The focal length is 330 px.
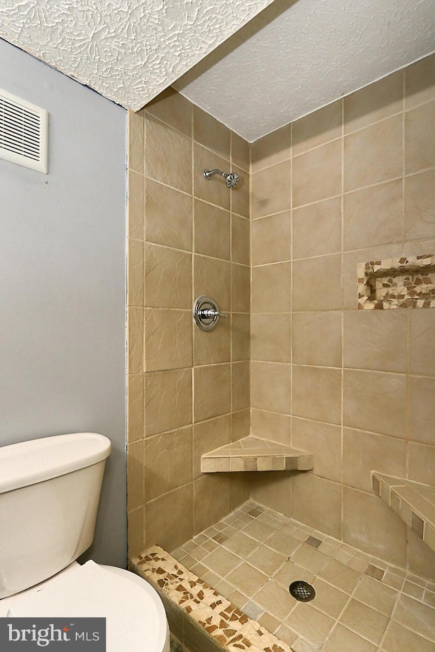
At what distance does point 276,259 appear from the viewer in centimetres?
183

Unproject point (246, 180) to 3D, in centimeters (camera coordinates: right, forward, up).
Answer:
(17, 192, 84)

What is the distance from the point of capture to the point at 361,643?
1.08 metres

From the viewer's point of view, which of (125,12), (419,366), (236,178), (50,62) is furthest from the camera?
(236,178)

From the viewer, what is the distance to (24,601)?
0.88m

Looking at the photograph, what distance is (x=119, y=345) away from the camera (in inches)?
51.9

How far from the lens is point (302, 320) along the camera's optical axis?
171 cm

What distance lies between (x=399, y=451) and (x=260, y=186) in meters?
1.51

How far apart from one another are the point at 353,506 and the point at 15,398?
58.6 inches

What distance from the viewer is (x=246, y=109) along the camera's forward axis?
166cm

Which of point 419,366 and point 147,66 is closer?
point 147,66

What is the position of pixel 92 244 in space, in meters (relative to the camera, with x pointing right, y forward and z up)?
(-0.47, 1.24, 0.30)

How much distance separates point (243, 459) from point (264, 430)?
0.29 m

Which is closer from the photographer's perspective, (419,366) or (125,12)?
(125,12)

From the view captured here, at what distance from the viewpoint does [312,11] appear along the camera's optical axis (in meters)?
1.14

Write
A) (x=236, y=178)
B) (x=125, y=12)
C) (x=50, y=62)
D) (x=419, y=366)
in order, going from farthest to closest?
(x=236, y=178) → (x=419, y=366) → (x=50, y=62) → (x=125, y=12)

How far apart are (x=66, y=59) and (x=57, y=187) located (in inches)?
15.9

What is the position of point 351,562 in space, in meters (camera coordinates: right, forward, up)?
(0.59, 1.46, -1.03)

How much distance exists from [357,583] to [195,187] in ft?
6.06

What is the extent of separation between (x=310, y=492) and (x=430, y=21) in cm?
201

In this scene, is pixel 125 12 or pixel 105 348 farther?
pixel 105 348

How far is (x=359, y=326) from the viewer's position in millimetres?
1514

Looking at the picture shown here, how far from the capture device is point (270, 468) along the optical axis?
64.7 inches
